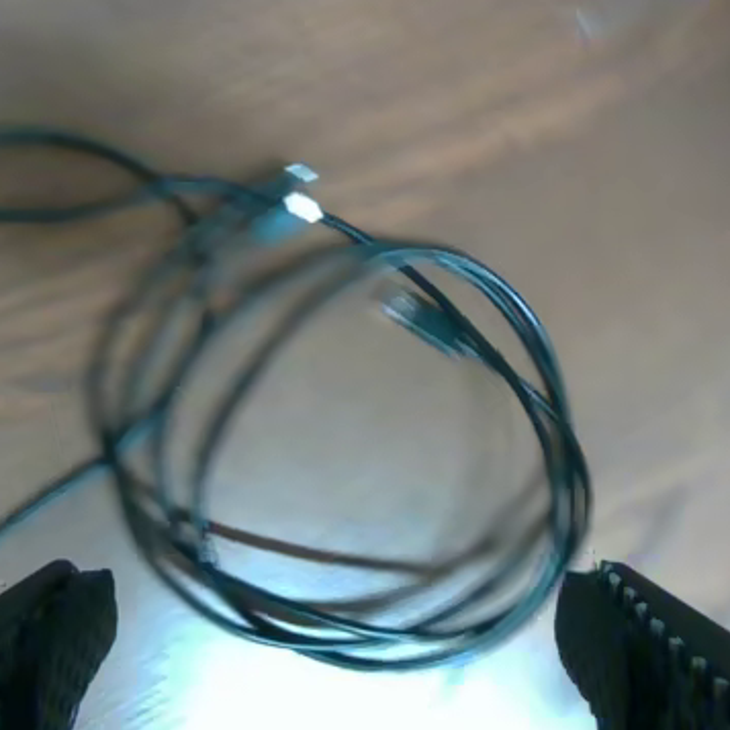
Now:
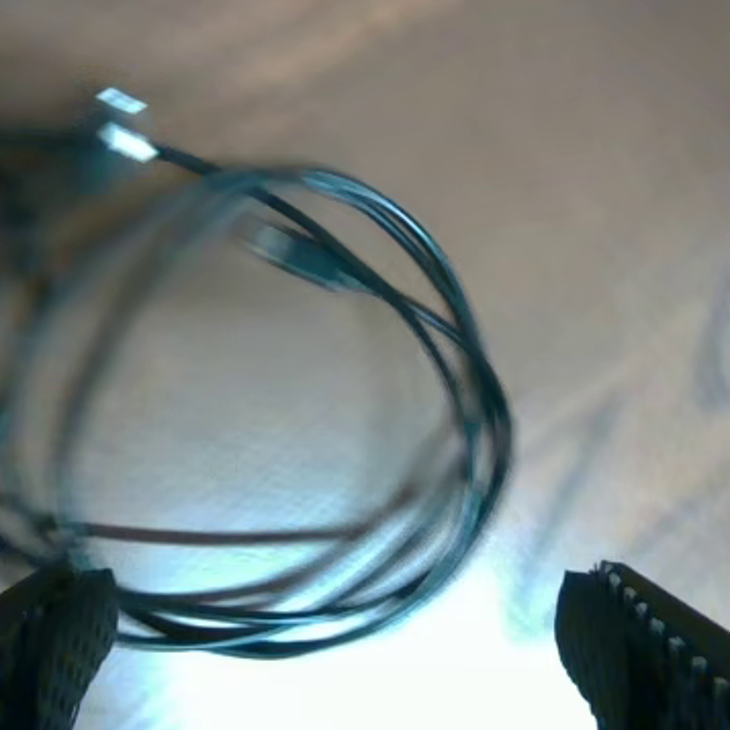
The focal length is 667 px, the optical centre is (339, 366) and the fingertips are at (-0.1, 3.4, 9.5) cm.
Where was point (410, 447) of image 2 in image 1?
[496, 503]
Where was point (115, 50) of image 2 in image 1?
[302, 130]
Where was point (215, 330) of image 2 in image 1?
[345, 373]
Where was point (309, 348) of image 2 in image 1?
[422, 402]
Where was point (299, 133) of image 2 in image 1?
[439, 219]
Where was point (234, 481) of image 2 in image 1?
[339, 507]
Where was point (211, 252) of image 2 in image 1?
[351, 307]
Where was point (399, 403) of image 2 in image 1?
[491, 464]
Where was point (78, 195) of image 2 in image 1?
[253, 242]
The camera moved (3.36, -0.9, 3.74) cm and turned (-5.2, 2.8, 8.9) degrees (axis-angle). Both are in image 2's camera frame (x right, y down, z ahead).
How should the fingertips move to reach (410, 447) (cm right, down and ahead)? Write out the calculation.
In image 1: (496, 503)
Lens distortion: small
Without the rotation = (496, 503) rotated by (5.2, -2.8, -8.9) degrees = (474, 417)
Parallax in x = 474 − 410 = 64 px
Pixels from centre = 474 − 339 = 135 px
Depth = (focal length × move right − pixels from centre × move ahead) ÷ parallax = (667 × 3.36 − 135 × 3.74) ÷ 64 = (2241.12 − 504.9) ÷ 64 = 1736.22 ÷ 64 = 27.1 cm
Right of the camera = (x − centre x) × depth ÷ focal length = (410 − 339) × 27.1 ÷ 667 = 2.9 cm
Down from the camera = (y − centre y) × depth ÷ focal length = (447 − 366) × 27.1 ÷ 667 = 3.3 cm
Offset = (right, down, depth) − fingertips = (2.9, 3.3, 27.1) − (-0.1, 3.4, 9.5) = (3.0, -0.1, 17.6) cm
Between the fingers? no
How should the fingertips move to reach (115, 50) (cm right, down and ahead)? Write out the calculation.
In image 1: (302, 130)
Lens distortion: small
Without the rotation = (302, 130) rotated by (5.2, -2.8, -8.9) degrees = (225, 70)
Parallax in x = 225 − 115 = 110 px
Pixels from centre = 225 − 339 = -114 px
Depth = (focal length × move right − pixels from centre × move ahead) ÷ parallax = (667 × 3.36 − (-114) × 3.74) ÷ 110 = (2241.12 − (-426.36)) ÷ 110 = 2667.48 ÷ 110 = 24.2 cm
Right of the camera ≈ -8.2 cm
Down from the camera ≈ -11.7 cm
Offset = (right, down, depth) − fingertips = (-8.2, -11.7, 24.2) − (-0.1, 3.4, 9.5) = (-8.1, -15.1, 14.7) cm
Between the fingers? no
